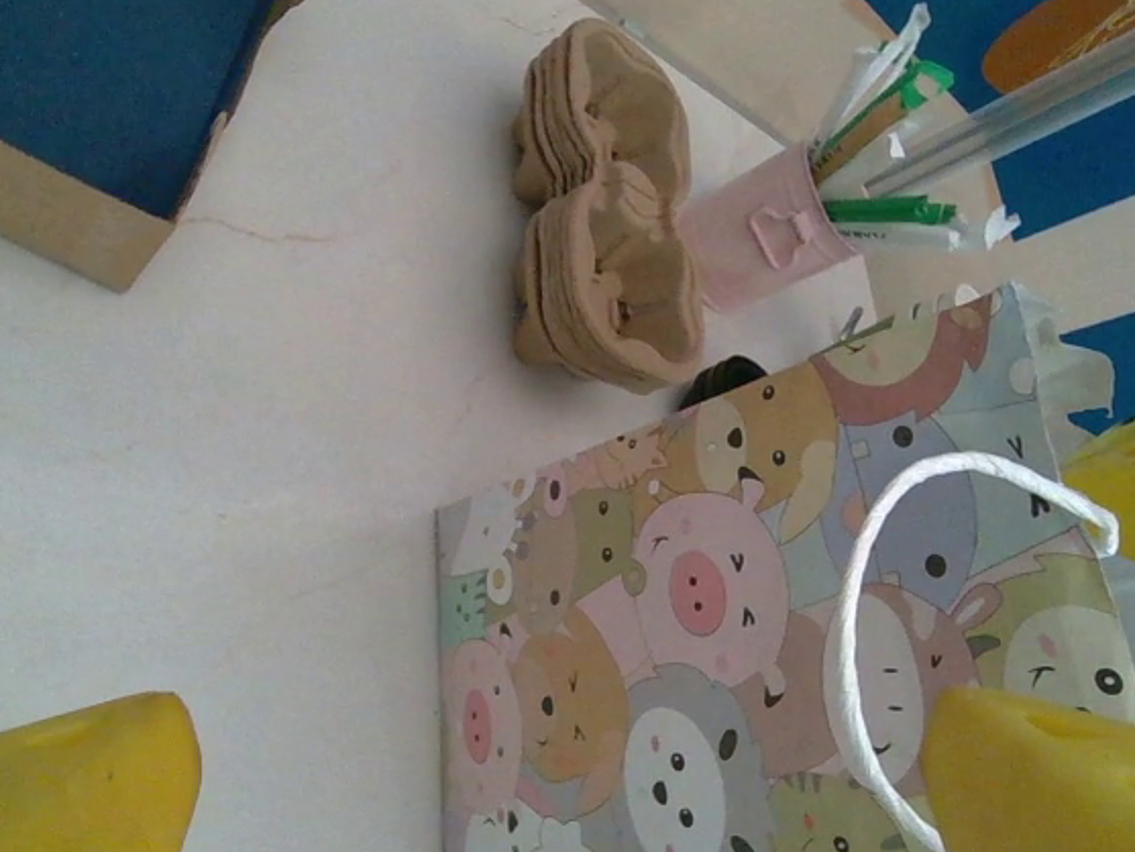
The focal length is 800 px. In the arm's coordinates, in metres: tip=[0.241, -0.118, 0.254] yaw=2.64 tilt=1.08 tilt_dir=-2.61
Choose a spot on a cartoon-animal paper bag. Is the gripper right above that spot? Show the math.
Cartoon-animal paper bag: at (646, 771)
Spot straight below the gripper: (42, 765)
Offset right in the image ≈ 0.149 m
Offset up in the image ≈ -0.003 m
Image right, in the arm's axes = (cos(yaw), sin(yaw)) = (cos(2.64), sin(2.64)) = (-0.877, 0.481)
Image up, in the arm's axes = (-sin(yaw), cos(yaw)) = (-0.481, -0.877)
Move = offset right · image right + offset up · image up = 0.149 · (-0.877, 0.481) + (-0.003) · (-0.481, -0.877) = (-0.129, 0.074) m
New position = tip + move = (0.241, -0.118) + (-0.129, 0.074) = (0.112, -0.044) m
Length of the move = √((-0.129)² + 0.074²) = 0.149 m
Lined up (within 0.02 m)? 0.149 ≥ 0.02, so no
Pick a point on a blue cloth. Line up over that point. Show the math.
Blue cloth: at (98, 56)
Spot straight below the gripper: (42, 765)
Offset right in the image ≈ -0.041 m, after correcting for the viewing angle (in raw pixels, the point is right of the landing spot)
Offset up in the image ≈ 0.267 m
Image right, in the arm's axes = (cos(yaw), sin(yaw)) = (cos(2.64), sin(2.64)) = (-0.877, 0.481)
Image up, in the arm's axes = (-sin(yaw), cos(yaw)) = (-0.481, -0.877)
Move = offset right · image right + offset up · image up = -0.041 · (-0.877, 0.481) + 0.267 · (-0.481, -0.877) = (-0.092, -0.254) m
New position = tip + move = (0.241, -0.118) + (-0.092, -0.254) = (0.149, -0.372) m
Length of the move = √((-0.092)² + (-0.254)²) = 0.270 m
Lined up before moving (within 0.02 m)? 0.270 ≥ 0.02, so no
